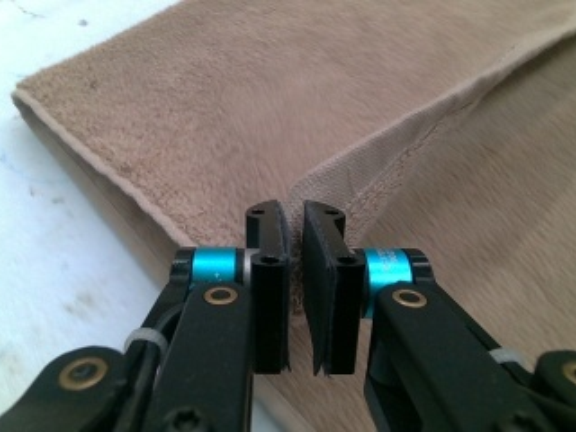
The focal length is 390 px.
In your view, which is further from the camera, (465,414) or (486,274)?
(486,274)

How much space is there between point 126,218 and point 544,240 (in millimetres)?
186

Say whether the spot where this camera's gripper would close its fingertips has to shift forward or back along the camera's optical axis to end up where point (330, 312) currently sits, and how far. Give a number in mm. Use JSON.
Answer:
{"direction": "back", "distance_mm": 32}

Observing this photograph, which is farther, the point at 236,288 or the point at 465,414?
the point at 236,288

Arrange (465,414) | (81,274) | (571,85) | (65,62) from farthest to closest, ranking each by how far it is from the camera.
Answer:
(571,85) → (65,62) → (81,274) → (465,414)

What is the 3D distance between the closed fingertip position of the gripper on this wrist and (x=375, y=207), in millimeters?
74

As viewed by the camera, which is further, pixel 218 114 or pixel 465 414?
pixel 218 114

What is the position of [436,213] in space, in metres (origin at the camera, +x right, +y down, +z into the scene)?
(0.066, -0.001, 0.183)

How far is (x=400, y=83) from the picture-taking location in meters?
0.225

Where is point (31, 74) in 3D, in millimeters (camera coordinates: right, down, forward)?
(-142, -78, 201)

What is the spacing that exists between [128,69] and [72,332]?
147 mm

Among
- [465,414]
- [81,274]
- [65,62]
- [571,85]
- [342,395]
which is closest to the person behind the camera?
[465,414]

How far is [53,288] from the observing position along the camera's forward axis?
0.153m

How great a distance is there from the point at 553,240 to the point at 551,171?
0.134 feet

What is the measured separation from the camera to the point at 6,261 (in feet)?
0.516

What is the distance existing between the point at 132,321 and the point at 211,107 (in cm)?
11.6

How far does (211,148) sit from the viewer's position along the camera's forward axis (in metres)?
0.190

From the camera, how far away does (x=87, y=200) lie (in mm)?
176

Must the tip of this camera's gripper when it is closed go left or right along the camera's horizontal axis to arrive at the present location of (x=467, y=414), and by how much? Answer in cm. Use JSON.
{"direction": "right", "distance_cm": 2.1}

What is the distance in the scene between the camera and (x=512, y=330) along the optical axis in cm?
14.9

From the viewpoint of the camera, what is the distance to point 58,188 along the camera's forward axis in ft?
0.587

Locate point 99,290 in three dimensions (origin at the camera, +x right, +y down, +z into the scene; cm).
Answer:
(-7.8, 3.1, 15.4)

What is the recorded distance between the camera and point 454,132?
0.206 metres

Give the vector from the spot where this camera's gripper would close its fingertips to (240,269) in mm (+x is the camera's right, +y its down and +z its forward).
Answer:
(-11, 5, -28)

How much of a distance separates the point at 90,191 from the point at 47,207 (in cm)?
2.1

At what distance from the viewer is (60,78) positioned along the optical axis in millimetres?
204

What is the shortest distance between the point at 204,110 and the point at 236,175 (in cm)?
4.7
